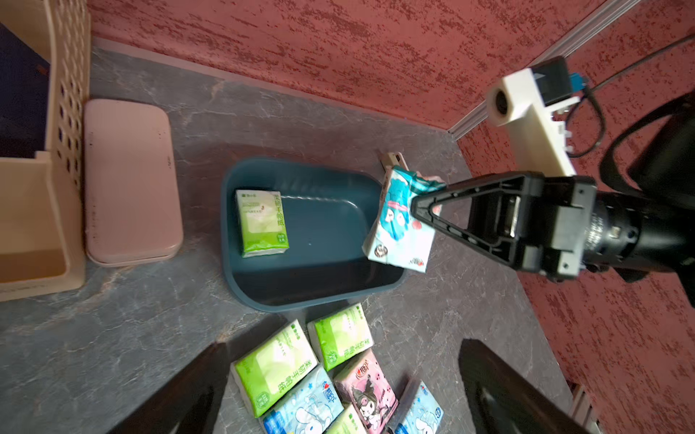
Q: longest dimension the slim pink case at pixel (134, 228)
A: 16.4 cm.
Q: need width of the green packet at pixel (269, 371)
A: 5.1 cm.
Q: I want to know how far the green packet at pixel (269, 371) is from the camera.
A: 24.0 cm.
Q: At what distance from the camera does the slim pink case at pixel (134, 228) appear?
A: 22.5 cm.
